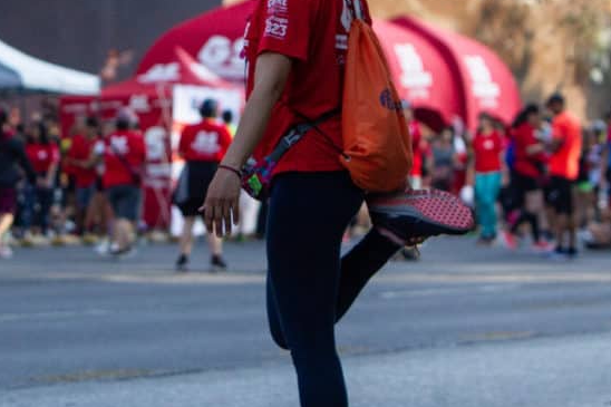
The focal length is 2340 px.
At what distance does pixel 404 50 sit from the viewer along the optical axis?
41837 millimetres

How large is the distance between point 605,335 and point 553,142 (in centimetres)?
1313

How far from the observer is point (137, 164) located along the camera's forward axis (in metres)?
27.0

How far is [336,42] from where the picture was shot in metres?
6.08

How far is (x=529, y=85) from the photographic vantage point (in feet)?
195

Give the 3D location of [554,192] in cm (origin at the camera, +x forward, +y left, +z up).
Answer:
(2832, -300, 13)

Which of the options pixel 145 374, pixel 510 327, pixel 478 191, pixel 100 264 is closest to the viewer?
pixel 145 374

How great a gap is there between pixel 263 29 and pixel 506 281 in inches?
659

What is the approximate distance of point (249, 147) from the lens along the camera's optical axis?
5.96 metres

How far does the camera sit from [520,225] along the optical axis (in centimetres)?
3098

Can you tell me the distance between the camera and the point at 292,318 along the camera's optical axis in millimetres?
6122

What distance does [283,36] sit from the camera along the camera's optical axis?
6.00 meters

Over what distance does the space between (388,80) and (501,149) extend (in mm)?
25166

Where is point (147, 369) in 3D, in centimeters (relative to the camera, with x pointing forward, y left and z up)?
(1201, 81, -85)

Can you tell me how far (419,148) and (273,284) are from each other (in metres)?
25.7

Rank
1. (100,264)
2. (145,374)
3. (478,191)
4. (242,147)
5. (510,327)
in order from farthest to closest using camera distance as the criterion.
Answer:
1. (478,191)
2. (100,264)
3. (510,327)
4. (145,374)
5. (242,147)

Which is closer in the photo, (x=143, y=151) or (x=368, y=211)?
(x=368, y=211)

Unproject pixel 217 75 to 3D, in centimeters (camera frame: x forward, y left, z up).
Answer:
(3740, 140, 205)

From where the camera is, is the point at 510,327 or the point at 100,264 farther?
the point at 100,264

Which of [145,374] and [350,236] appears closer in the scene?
[145,374]

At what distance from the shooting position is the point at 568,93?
60795 mm

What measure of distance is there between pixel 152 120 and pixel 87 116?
2.99 ft

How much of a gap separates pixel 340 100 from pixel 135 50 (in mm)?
40444
